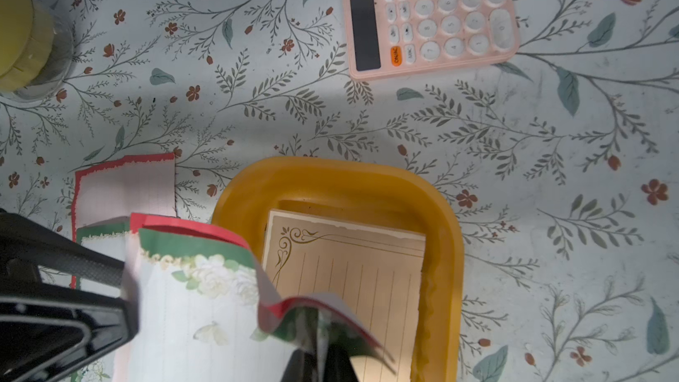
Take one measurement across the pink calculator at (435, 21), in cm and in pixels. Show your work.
Actual span ~ 14.3 cm
Edges: (346, 36), (514, 9)
Apparent span = sqrt((514 - 346)**2 + (36 - 9)**2) = 170 px
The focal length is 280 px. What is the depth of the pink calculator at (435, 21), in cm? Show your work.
Distance from the camera = focal length * actual span / apparent span = 280 * 14.3 / 170 = 23.6 cm
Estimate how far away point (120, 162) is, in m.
0.286
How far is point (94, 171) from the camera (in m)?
0.298
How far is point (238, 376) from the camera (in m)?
0.111
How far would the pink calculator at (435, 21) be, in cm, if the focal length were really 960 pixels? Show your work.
Distance from the camera = focal length * actual span / apparent span = 960 * 14.3 / 170 = 80.8 cm
